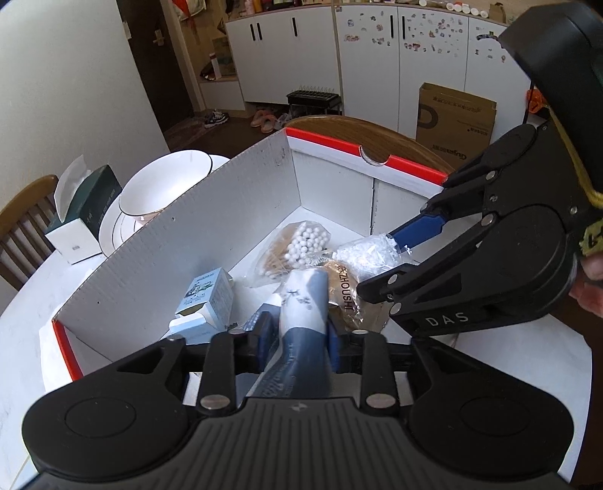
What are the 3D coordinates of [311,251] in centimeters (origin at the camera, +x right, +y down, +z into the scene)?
(1.1, 0.0, 22.8)

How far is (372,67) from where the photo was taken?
56.15 inches

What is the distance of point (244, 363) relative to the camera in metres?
0.096

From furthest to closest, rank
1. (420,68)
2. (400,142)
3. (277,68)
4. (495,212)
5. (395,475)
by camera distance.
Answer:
1. (277,68)
2. (420,68)
3. (400,142)
4. (495,212)
5. (395,475)

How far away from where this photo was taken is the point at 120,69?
30.20 inches

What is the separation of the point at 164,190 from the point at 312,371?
0.286 m

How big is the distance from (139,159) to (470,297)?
127.5cm

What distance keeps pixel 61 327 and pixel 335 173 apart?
27.5 cm

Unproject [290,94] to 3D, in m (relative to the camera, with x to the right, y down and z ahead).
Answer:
(-0.058, -1.135, 1.815)

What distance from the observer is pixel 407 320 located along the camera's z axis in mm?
119

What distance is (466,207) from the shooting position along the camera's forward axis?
0.496 feet

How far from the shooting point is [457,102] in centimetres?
116.2

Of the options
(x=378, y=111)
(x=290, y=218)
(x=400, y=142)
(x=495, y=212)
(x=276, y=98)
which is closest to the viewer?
(x=495, y=212)

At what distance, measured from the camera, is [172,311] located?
249 millimetres

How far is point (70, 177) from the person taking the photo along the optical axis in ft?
1.056

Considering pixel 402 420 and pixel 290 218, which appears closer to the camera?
pixel 402 420

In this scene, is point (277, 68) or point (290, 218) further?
point (277, 68)

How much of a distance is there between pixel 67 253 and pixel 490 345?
548 millimetres

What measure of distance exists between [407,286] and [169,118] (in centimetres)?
308.2

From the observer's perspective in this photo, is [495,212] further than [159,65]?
No

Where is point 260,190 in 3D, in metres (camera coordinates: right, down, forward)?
(-0.037, -0.061, 0.278)

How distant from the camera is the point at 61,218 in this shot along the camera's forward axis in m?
0.290

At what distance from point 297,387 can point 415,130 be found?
1839 mm
